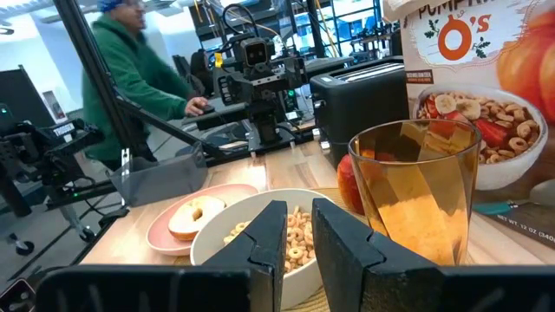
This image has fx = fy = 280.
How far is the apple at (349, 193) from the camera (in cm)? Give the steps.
Physical size ≈ 7.4 cm
Edge pixels: (341, 160), (354, 211)
Apparent size = √((354 - 341)² + (211 - 160)²) = 53 px
Distance = focal length × physical size / apparent size = 280 × 7.4 / 53 = 39.1 cm
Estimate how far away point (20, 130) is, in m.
0.725
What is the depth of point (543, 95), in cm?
23.7
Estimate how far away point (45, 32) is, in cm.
418.1
